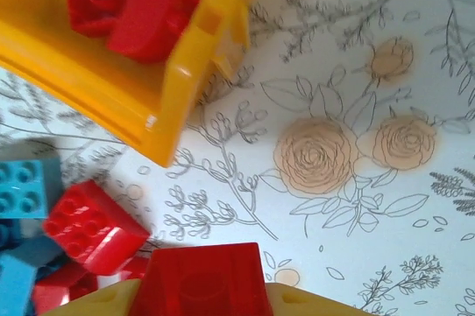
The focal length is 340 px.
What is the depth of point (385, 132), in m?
0.162
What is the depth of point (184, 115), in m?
0.119
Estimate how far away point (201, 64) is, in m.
0.101
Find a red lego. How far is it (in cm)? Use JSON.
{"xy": [201, 312], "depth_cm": 7.6}
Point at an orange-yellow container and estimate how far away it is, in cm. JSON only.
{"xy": [4, 6], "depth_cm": 15.7}
